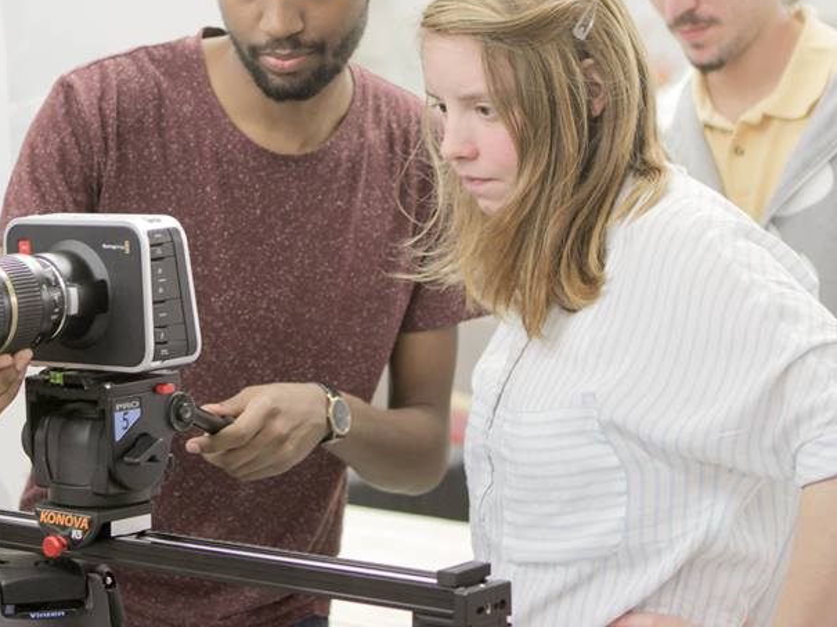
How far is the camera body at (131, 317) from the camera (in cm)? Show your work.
Opposite edges: (5, 250), (189, 250)
True size ≈ 13.5 cm
Apparent size = 189 - 5 = 184 px
Focal length ≈ 1520 px
Depth = focal length · true size / apparent size = 1520 · 13.5 / 184 = 111.5 cm
